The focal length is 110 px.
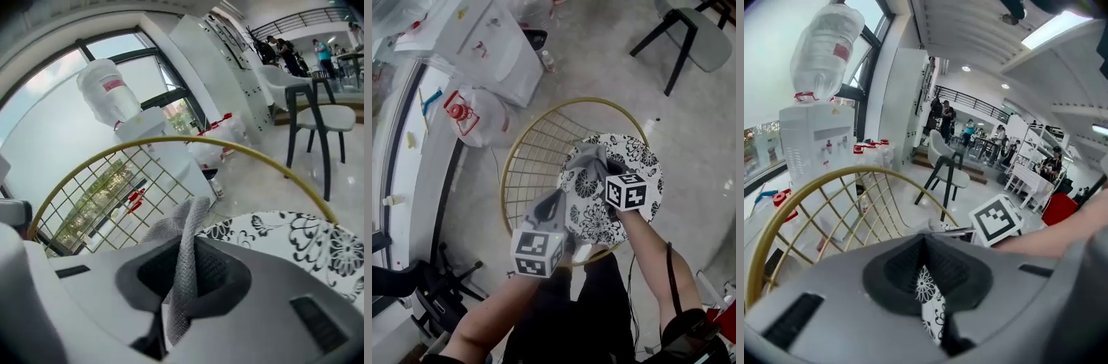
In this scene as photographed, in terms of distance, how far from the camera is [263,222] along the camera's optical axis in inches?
5.50

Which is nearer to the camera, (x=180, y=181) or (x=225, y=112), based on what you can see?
(x=180, y=181)

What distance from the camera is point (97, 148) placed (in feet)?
3.197

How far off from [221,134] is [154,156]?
771mm

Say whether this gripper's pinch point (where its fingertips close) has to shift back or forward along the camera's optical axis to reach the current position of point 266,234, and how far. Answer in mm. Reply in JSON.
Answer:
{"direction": "forward", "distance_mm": 23}

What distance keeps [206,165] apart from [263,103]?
1.371m

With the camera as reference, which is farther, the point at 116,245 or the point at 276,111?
the point at 276,111

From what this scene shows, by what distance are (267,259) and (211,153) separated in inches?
39.37

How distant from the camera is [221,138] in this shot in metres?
1.013

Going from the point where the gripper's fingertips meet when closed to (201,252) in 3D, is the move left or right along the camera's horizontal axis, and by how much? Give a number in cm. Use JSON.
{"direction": "right", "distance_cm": 1.8}

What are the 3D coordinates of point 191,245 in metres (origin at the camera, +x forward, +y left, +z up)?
(0.088, -0.008, -0.057)

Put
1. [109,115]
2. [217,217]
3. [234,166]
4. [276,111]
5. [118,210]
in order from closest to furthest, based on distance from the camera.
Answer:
[109,115], [217,217], [118,210], [234,166], [276,111]

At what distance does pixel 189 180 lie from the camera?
72.6 centimetres

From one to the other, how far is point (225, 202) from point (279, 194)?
415mm

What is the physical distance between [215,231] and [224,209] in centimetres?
66.5

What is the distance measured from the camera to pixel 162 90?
1.234 metres

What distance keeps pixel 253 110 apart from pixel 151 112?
3.895ft

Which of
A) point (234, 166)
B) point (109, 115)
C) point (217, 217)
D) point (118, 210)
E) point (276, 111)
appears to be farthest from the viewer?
point (276, 111)

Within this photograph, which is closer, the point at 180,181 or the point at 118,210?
the point at 180,181

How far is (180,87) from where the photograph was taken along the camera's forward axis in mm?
1242

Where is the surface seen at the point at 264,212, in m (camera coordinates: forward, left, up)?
(0.144, -0.134, -0.050)

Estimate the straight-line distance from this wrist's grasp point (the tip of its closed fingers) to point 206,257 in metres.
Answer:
0.035

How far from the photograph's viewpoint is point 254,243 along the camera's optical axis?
136 mm

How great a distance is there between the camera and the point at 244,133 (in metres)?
1.115

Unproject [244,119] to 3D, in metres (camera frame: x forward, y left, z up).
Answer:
(1.068, -0.742, 0.751)

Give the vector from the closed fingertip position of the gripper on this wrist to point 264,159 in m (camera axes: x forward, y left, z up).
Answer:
(0.046, -0.140, 0.094)

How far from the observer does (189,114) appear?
1.525 meters
